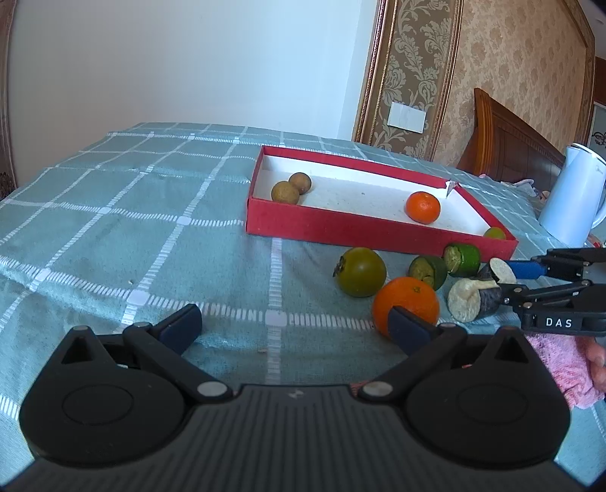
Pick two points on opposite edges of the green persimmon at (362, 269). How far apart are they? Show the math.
Physical span ≈ 3.6 cm
Opposite edges: (343, 292), (377, 253)
Apparent span = √((377 - 343)² + (292 - 253)²) = 52 px
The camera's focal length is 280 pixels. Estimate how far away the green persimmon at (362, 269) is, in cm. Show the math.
Depth = focal length × physical span / apparent span = 280 × 3.6 / 52 = 19.4 cm
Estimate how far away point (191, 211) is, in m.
0.27
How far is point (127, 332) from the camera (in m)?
0.08
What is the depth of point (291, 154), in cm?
39.0
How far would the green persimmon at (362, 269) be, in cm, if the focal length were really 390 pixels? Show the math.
Depth = focal length × physical span / apparent span = 390 × 3.6 / 52 = 27.0 cm
